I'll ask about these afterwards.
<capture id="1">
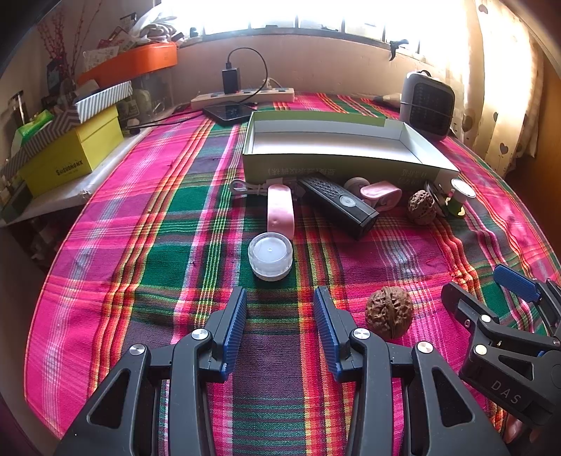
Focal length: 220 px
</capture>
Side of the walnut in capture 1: right.
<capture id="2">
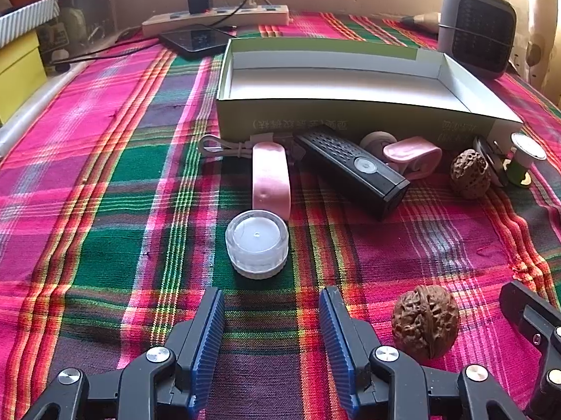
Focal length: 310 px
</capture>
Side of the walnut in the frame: right.
